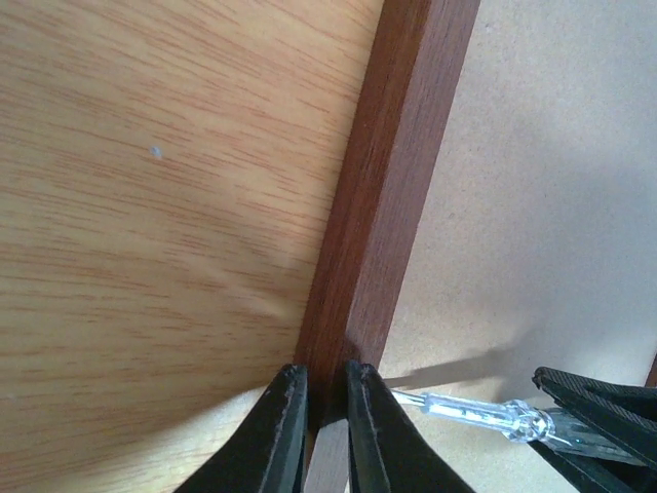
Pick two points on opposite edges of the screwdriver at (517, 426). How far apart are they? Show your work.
True span: about 1.4 cm
Opposite edges: (514, 442), (523, 401)
Apparent span = sqrt((523 - 514)^2 + (442 - 401)^2) = 42 px
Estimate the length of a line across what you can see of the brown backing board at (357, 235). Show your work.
True span: about 2.1 cm
Opposite edges: (327, 227), (410, 249)
Apparent span = sqrt((410 - 327)^2 + (249 - 227)^2) = 86 px
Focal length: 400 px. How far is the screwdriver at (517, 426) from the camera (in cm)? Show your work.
Distance from the camera = focal length * true span / apparent span = 400 * 1.4 / 42 = 13.3 cm
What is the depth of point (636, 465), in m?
0.14
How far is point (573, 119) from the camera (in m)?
0.14
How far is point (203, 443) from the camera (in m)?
0.09
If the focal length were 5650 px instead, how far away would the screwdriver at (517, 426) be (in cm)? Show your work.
Distance from the camera = focal length * true span / apparent span = 5650 * 1.4 / 42 = 188.3 cm
